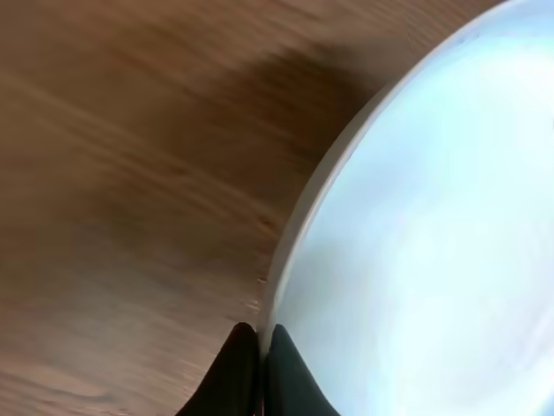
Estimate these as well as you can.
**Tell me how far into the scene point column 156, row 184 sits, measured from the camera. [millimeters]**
225 millimeters

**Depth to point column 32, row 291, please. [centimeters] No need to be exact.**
23 centimeters

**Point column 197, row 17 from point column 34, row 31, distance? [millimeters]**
91 millimeters

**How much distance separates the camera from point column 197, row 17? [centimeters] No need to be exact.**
21 centimeters

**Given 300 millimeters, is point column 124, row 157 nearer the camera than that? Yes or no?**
yes

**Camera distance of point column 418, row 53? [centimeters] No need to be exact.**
23 centimeters

